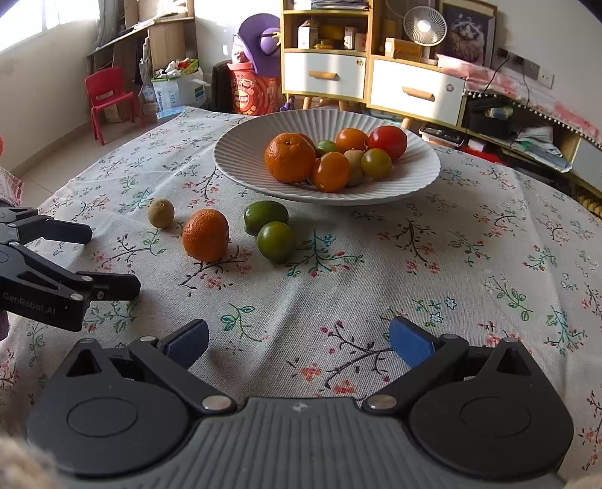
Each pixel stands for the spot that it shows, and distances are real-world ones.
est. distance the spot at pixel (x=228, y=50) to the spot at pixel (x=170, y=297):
167.7 centimetres
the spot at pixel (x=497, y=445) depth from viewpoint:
3.5 centimetres
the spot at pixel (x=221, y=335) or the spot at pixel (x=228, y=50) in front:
the spot at pixel (x=221, y=335)
